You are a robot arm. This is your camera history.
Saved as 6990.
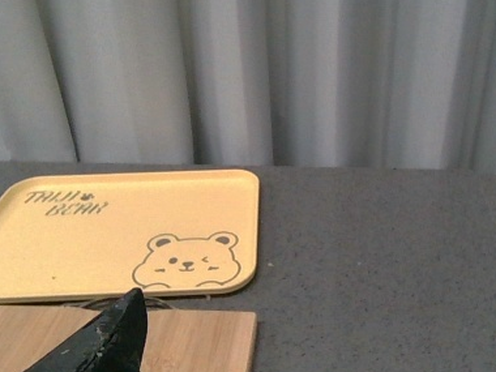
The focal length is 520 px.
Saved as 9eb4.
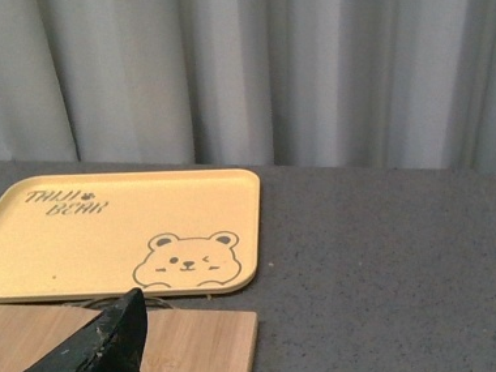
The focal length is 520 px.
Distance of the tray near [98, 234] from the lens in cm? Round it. 60 centimeters.
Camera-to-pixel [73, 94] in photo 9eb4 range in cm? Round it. 72 centimeters.
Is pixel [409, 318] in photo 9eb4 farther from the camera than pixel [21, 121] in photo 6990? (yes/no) No.
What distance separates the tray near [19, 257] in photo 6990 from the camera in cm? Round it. 57 centimeters.
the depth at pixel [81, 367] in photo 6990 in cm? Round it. 8 centimeters.
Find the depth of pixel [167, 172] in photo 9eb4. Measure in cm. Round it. 70 centimeters.
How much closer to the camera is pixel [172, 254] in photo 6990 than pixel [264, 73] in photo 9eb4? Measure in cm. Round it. 13 centimeters.
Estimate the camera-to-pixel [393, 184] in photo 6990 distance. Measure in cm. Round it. 66 centimeters.
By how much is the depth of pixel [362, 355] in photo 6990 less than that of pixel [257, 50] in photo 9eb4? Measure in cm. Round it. 24 centimeters.
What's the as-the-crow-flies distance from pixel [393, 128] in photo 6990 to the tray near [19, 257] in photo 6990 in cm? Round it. 49 centimeters.
